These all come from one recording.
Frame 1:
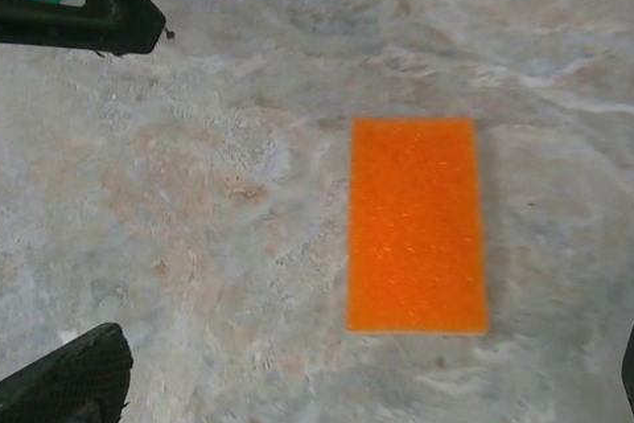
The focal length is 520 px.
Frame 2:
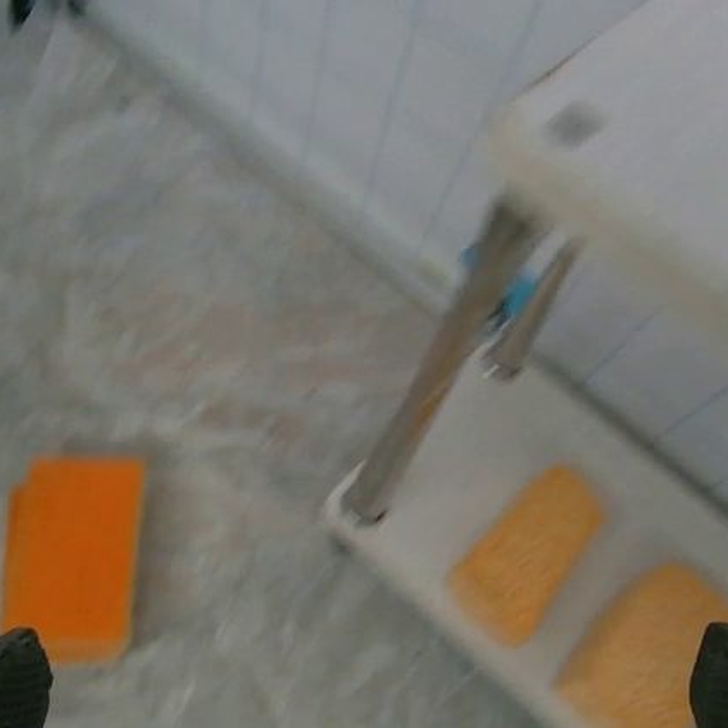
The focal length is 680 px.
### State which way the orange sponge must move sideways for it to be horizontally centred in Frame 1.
left

